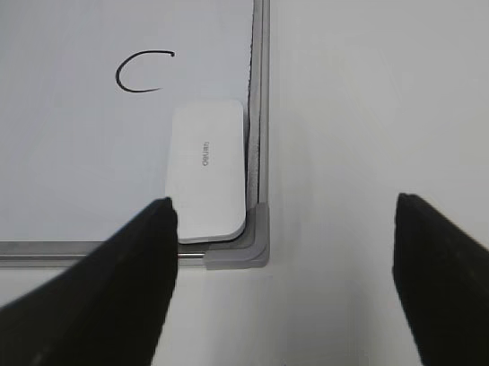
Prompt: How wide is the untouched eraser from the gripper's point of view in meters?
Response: 0.062 meters.

